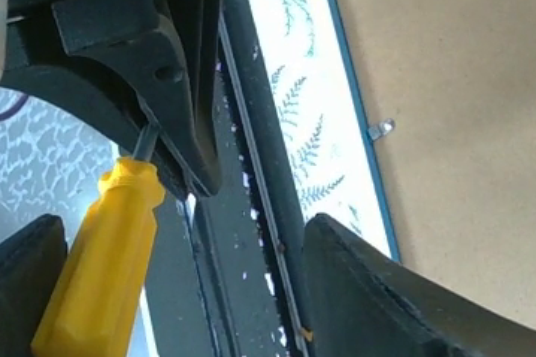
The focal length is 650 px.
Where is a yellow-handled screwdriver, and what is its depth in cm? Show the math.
Position in the image: (97, 269)
Endpoints: (75, 242), (145, 271)
Size in the image = √((145 - 75)² + (271 - 242)²) = 76 px
Physical size ≈ 1.5 cm
Distance = focal length · physical size / size in the image = 650 · 1.5 / 76 = 12.8 cm
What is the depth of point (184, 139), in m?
0.204
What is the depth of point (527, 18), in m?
0.329
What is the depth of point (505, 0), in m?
0.337
